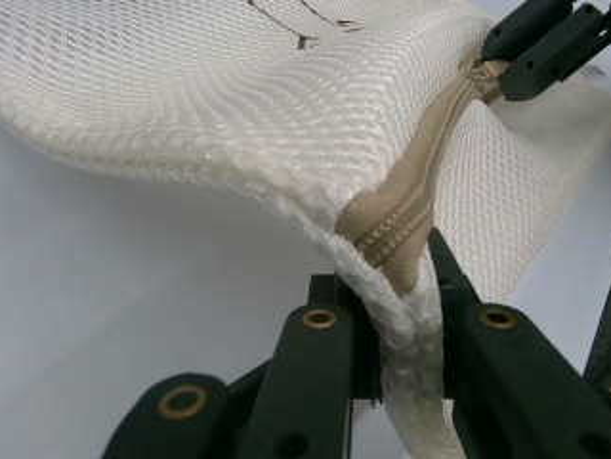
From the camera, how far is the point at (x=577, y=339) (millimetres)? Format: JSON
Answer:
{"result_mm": 158}
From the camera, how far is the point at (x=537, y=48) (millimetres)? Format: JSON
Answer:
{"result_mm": 151}
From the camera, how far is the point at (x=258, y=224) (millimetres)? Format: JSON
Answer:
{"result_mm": 147}
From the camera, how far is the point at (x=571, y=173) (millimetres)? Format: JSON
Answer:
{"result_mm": 202}
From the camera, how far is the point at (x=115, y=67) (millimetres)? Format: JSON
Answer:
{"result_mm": 152}
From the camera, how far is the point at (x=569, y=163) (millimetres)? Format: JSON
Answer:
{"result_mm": 204}
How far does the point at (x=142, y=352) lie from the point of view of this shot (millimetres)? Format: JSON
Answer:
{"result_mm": 119}
